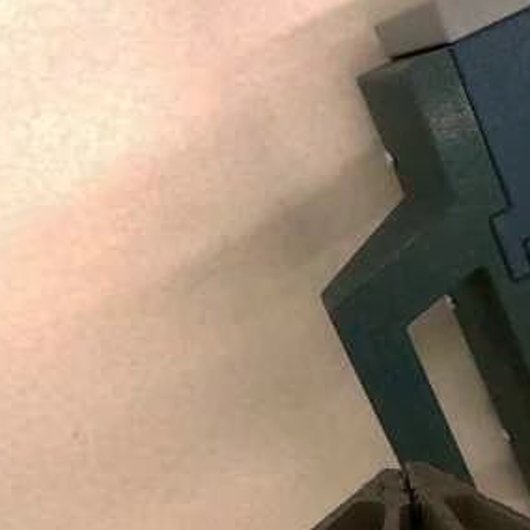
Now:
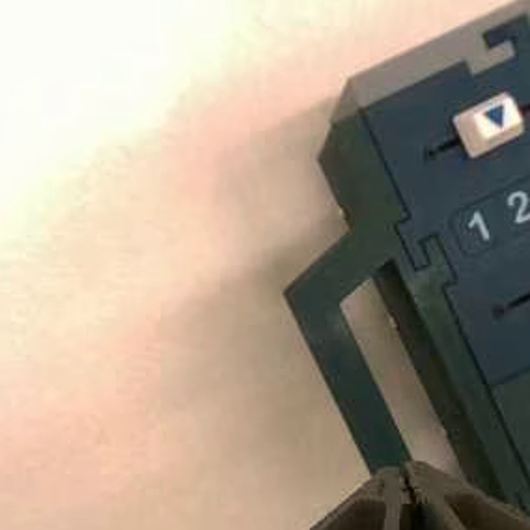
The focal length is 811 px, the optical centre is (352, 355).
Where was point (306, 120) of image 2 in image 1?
[342, 21]
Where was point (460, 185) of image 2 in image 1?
out of view
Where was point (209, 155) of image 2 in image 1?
[209, 69]
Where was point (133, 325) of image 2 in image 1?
[112, 296]
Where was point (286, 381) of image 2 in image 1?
[309, 365]
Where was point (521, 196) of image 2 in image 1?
out of view
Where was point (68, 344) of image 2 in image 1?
[28, 320]
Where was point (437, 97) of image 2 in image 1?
out of view
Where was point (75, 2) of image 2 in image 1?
out of view
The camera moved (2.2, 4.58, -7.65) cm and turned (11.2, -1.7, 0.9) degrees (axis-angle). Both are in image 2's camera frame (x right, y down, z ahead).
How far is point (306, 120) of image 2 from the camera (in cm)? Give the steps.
In image 1: (342, 21)
Lens distortion: small
With the camera's turn undone = (342, 21) rotated by (-11.2, 1.7, -0.9) degrees = (362, 195)
Shift in y = 195 - 120 = 75 px
Pixels from centre = 195 - 355 = -160 px
Depth = (focal length * move down - pixels from centre * move ahead) / shift = (811 * 4.58 - (-160) * (-7.65)) / 75 = (3714.38 - 1224) / 75 = 2490.38 / 75 = 33.2 cm
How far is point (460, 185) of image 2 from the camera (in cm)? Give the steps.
In image 1: out of view, so can't triangulate
Depth ≈ 25.9 cm
